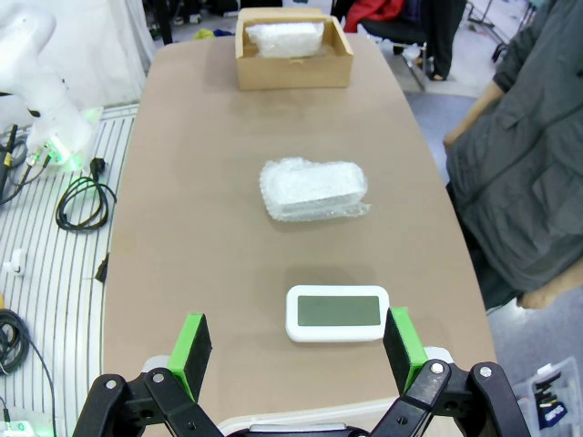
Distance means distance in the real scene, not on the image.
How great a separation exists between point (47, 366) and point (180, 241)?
41.8 centimetres

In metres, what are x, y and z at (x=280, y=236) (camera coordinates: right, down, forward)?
(-0.018, 0.016, 0.516)

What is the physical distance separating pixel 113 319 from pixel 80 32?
169.2 centimetres

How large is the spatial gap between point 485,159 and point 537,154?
127mm

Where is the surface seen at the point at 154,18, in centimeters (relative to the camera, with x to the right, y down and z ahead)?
(-113.3, -170.9, 220.4)

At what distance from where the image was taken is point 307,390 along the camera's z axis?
40.8cm

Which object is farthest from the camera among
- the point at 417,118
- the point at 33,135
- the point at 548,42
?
the point at 417,118

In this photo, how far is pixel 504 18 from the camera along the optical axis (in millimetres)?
3156

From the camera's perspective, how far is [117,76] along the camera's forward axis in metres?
1.649

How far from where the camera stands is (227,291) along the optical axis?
47.1 centimetres

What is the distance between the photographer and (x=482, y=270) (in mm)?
656

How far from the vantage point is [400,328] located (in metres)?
0.113

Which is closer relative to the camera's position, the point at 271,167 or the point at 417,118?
the point at 271,167

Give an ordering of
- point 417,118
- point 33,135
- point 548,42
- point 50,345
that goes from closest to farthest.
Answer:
point 548,42, point 50,345, point 33,135, point 417,118

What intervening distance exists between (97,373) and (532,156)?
2.895ft

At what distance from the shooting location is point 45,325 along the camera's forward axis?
0.544m

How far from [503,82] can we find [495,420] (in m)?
0.755

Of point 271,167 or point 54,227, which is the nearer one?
point 271,167

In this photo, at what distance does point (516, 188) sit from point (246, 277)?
49.3cm

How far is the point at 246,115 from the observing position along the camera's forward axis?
2.101 feet

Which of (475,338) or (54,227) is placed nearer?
(475,338)

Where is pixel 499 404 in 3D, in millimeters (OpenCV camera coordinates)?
(58, 50, 70)

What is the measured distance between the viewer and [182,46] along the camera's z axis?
76.7 cm
